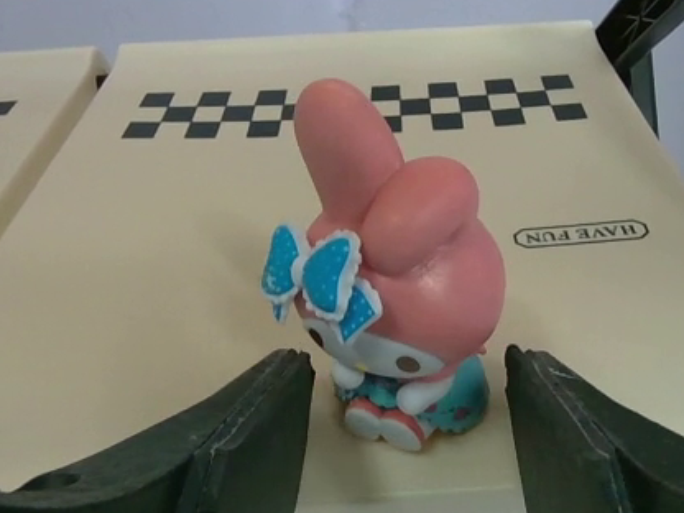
Printed on a clear overhead transparency and flipped over, which side of the figurine at (393, 280) would the black oval-outlined label at (623, 231) show up on, right or left?
1: right
2: left
-> 2
Quick one: tapping the black oval-outlined label at (623, 231) to move it nearer the blue bow at (321, 272). left or right side, as seen in the image?
1: right
2: left
-> 1
If the camera moved only as far as the figurine at (393, 280) is away, would it still fall short of the black oval-outlined label at (623, 231)?
1: yes
2: no
-> 1
